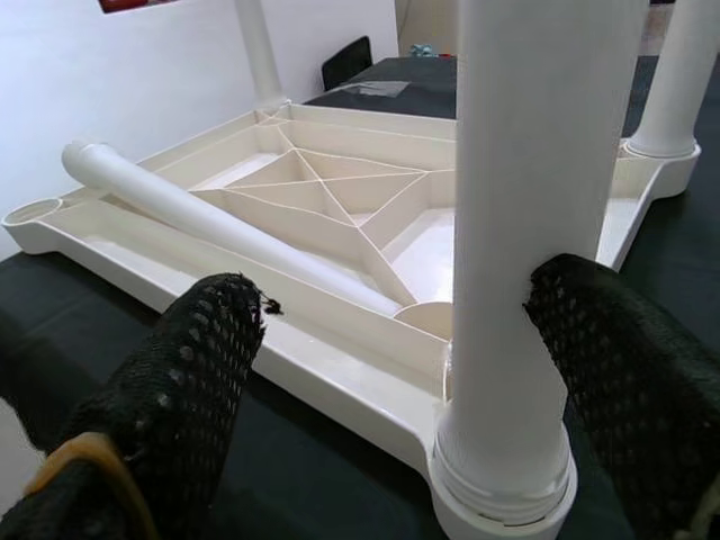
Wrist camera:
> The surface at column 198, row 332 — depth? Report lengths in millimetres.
72 mm
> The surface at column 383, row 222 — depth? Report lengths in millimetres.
296 mm
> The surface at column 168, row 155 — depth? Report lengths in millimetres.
407 mm
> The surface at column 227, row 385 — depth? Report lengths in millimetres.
76 mm
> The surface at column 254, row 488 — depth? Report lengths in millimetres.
173 mm
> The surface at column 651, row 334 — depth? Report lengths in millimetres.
66 mm
